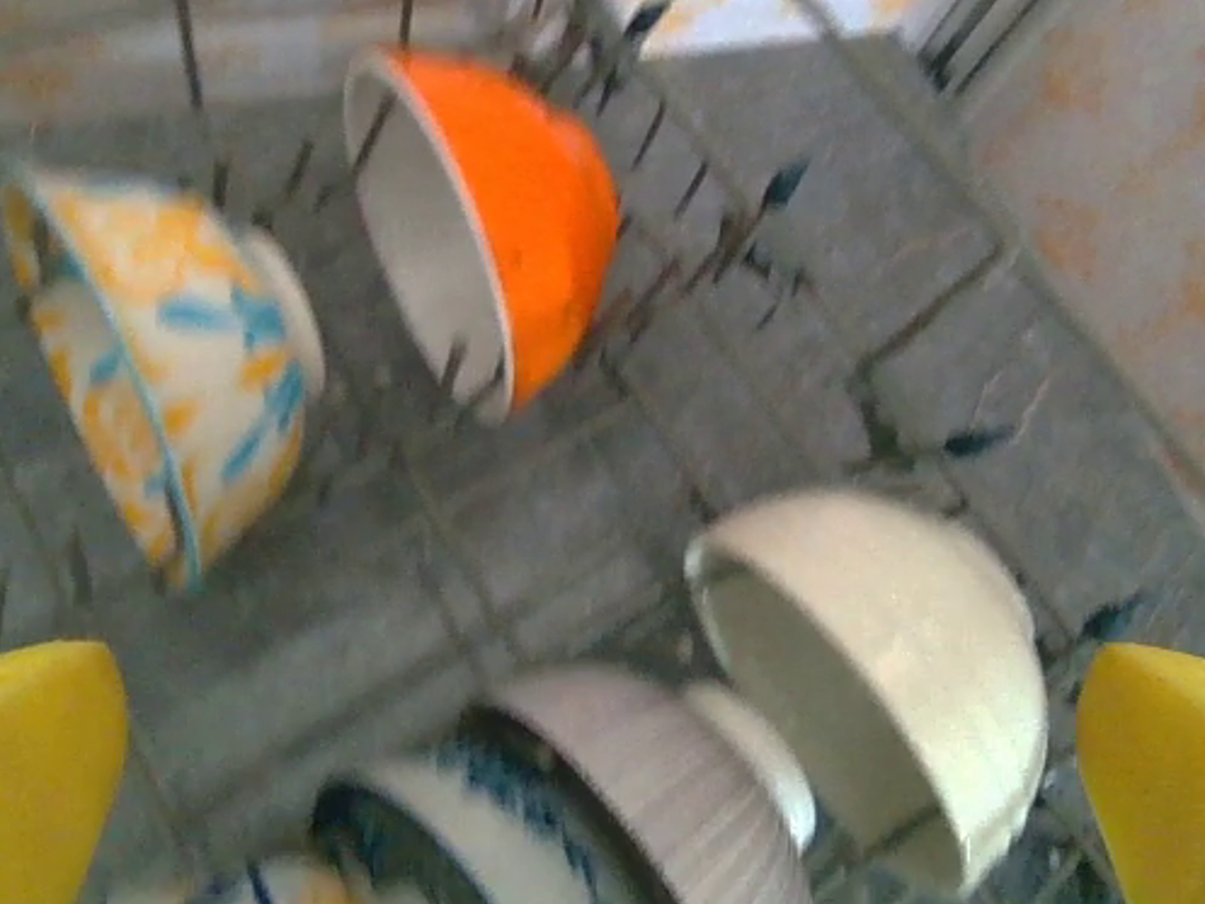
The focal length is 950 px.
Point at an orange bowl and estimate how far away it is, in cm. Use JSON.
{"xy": [486, 195], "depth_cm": 24.3}
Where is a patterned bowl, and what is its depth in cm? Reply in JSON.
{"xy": [173, 323], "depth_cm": 21.5}
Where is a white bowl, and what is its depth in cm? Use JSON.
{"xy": [874, 631], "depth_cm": 22.2}
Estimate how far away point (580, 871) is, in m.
0.202
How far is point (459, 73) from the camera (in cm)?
26.6
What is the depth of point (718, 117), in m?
0.485
